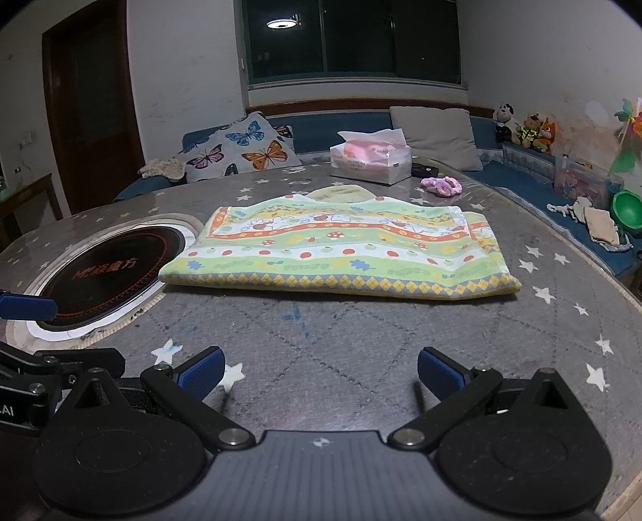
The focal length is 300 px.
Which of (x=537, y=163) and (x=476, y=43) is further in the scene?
(x=476, y=43)

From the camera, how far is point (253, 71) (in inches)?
81.12

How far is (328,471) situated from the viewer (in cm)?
4.6

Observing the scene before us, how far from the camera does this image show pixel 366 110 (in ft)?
5.861

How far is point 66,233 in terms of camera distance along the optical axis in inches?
17.66

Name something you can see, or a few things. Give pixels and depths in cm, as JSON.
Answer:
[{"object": "round grey tabletop", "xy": [361, 361], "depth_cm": 17.5}]

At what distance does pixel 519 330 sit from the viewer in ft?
0.585

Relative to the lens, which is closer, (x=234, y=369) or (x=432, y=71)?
(x=234, y=369)

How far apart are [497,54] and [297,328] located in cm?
277.0

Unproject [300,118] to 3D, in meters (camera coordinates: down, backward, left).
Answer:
(-0.985, -1.664, 0.128)

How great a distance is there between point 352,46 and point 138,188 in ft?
7.096

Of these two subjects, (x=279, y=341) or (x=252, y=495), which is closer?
(x=252, y=495)

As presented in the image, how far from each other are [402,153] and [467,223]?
22.3 centimetres

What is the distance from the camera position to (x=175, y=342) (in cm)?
19.7

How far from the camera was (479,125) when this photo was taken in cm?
172.9

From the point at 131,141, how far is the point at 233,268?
84.02 inches

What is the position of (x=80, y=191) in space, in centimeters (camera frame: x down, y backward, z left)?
(-70.5, -179.7, 199.4)

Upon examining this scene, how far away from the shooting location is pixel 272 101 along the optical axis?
2.074 metres
